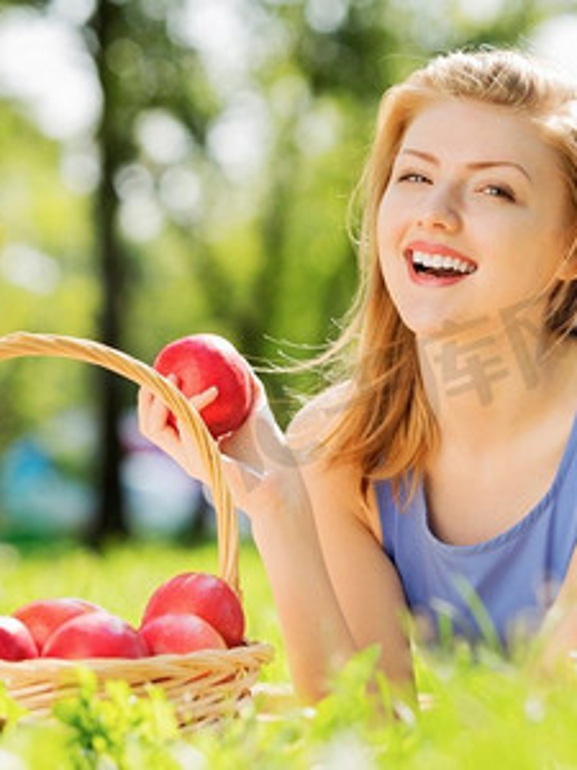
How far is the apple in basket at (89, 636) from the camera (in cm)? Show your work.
Endpoints: (42, 650), (147, 648)
Physical span ≈ 17.8 cm
Apparent span = √((147 - 42)² + (650 - 648)²) = 105 px
Focal length ≈ 1350 px
Distance from the camera = focal length · physical span / apparent span = 1350 · 17.8 / 105 = 228.9 cm
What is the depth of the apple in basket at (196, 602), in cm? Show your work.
Endpoints: (147, 601), (245, 628)
Physical span ≈ 18.7 cm
Apparent span = √((245 - 147)² + (628 - 601)²) = 102 px
Distance from the camera = focal length · physical span / apparent span = 1350 · 18.7 / 102 = 247.5 cm
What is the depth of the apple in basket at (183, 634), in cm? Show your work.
Endpoints: (141, 635), (218, 632)
Physical span ≈ 13.5 cm
Apparent span = √((218 - 141)² + (635 - 632)²) = 77 px
Distance from the camera = focal length · physical span / apparent span = 1350 · 13.5 / 77 = 236.7 cm
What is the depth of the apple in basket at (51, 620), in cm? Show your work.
Endpoints: (37, 648), (98, 606)
Physical span ≈ 14.2 cm
Apparent span = √((98 - 37)² + (648 - 606)²) = 74 px
Distance from the camera = focal length · physical span / apparent span = 1350 · 14.2 / 74 = 259.1 cm
